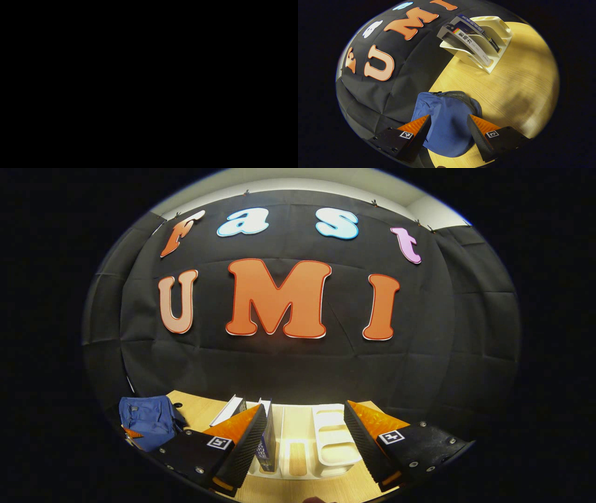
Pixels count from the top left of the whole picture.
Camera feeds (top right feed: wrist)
> Quick check: how far is the black cloth wall at (395, 70) from the white bookshelf rack at (495, 55)? Answer in a sentence.
In the real scene, the black cloth wall at (395, 70) and the white bookshelf rack at (495, 55) are separated by 66.1 centimeters, point to point.
> How far is the white-spined book at (471, 45) located from the point at (423, 64)? Answer in a sentence.
The point at (423, 64) lies at a distance from the white-spined book at (471, 45) of about 45.8 centimeters.
> Looking at this photo, what's the depth of the white-spined book at (471, 45)? Answer in a sentence.
The white-spined book at (471, 45) appears at a camera distance of 19.4 centimeters.
> Between the point at (500, 75) and the black cloth wall at (395, 70), which is further from where the shot was taken? Answer in a sentence.
Measured from the camera, the farther of the black cloth wall at (395, 70) and the point at (500, 75) is the black cloth wall at (395, 70).
> depth check: the blue schoolbag at (447, 118) vs the point at (458, 126), which is farther
Answer in a sentence.
Seen from the camera, of the blue schoolbag at (447, 118) and the point at (458, 126) the further one is the blue schoolbag at (447, 118).
> Say how far the point at (455, 75) is from the blue schoolbag at (447, 118). Answer in a sentence.
The direct distance between the point at (455, 75) and the blue schoolbag at (447, 118) works out to 31.2 centimeters.
